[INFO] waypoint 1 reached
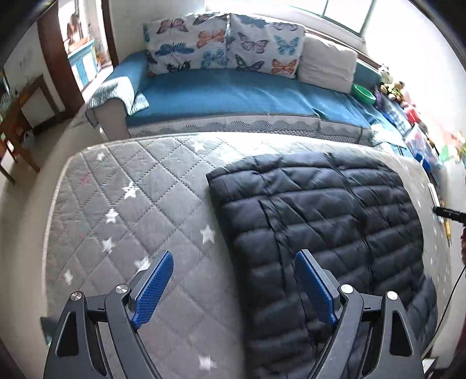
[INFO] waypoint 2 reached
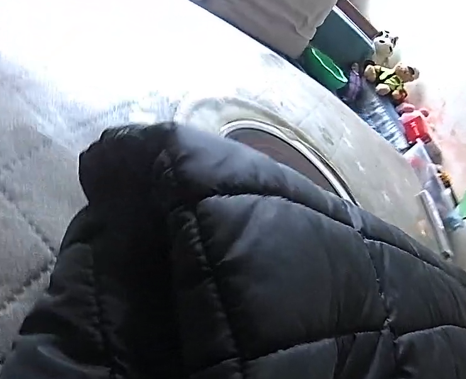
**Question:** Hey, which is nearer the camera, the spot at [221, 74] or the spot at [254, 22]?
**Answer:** spot at [221, 74]

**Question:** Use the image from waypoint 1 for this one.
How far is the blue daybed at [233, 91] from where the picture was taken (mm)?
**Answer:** 1009

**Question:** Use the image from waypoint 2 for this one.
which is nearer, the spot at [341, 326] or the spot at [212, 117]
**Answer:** spot at [341, 326]

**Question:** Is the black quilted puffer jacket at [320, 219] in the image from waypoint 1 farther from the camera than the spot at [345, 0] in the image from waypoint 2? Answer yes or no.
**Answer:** no

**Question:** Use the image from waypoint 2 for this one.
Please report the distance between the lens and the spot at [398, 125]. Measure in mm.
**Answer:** 2293

